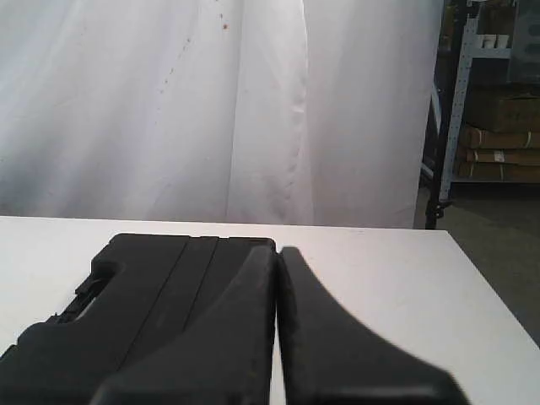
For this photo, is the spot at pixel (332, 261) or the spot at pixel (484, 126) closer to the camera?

Going with the spot at pixel (332, 261).

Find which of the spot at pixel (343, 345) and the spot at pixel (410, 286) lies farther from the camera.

That would be the spot at pixel (410, 286).

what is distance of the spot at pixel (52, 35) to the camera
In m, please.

Maybe 0.774 m.

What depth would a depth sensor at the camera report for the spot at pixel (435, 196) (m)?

It's roughly 0.936 m from the lens.

